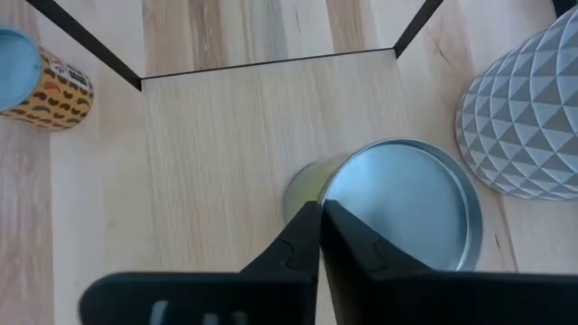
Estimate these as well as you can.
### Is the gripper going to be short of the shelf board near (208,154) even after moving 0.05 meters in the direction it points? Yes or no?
yes

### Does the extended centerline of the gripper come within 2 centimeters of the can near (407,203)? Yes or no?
no

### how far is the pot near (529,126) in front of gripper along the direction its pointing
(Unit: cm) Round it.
Still 9 centimeters.

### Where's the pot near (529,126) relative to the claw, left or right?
The answer is right.

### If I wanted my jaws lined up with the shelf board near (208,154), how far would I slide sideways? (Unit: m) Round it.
From here, 0.07 meters to the left.

